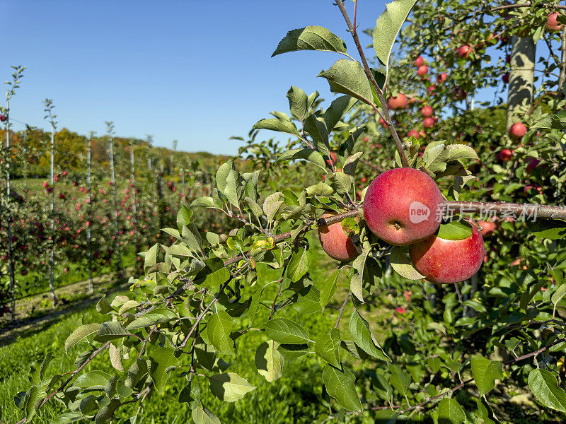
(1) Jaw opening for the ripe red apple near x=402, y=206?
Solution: I'd estimate 8.0cm.
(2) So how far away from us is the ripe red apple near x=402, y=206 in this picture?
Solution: Its depth is about 40.7cm.
